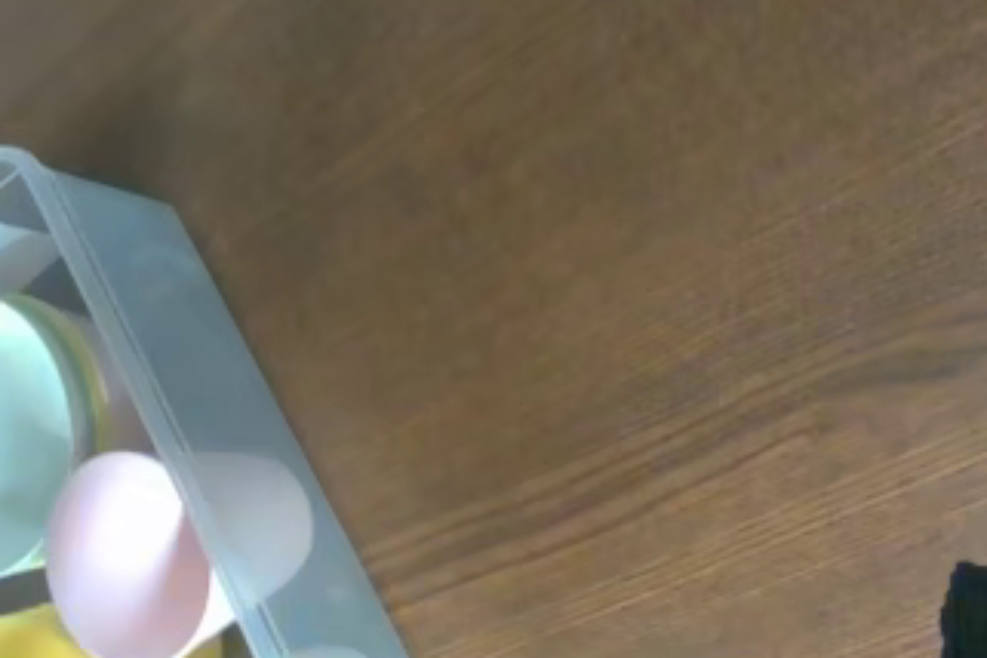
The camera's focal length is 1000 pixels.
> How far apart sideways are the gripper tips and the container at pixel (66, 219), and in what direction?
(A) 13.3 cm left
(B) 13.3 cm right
A
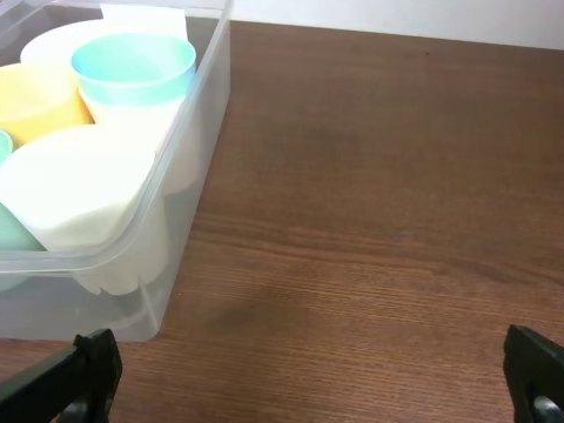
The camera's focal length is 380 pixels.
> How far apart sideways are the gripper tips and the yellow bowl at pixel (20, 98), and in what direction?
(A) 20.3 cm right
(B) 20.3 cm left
B
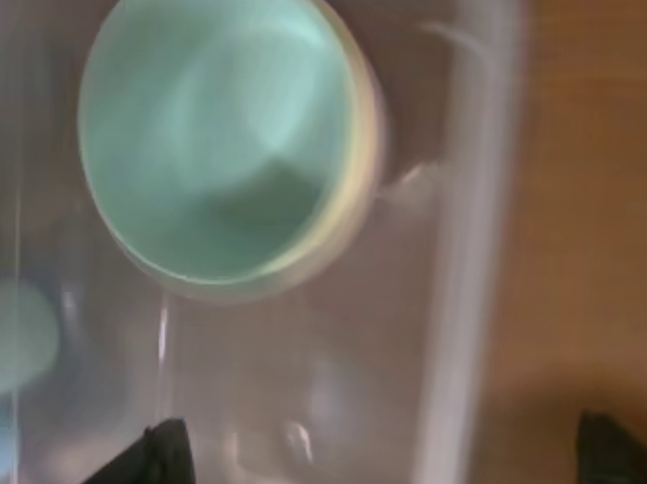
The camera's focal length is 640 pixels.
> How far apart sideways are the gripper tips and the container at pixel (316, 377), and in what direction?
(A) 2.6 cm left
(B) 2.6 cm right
A
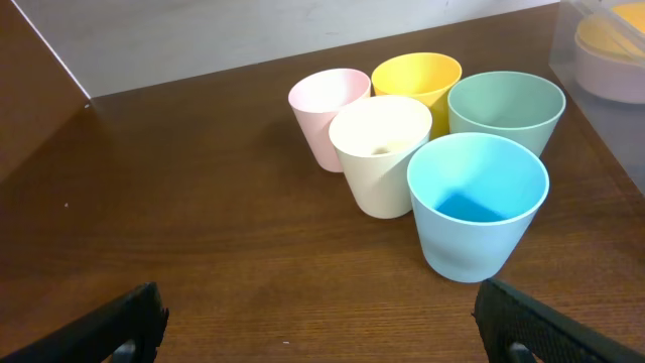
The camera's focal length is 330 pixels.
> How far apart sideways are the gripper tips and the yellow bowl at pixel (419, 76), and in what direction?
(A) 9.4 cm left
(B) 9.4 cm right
B
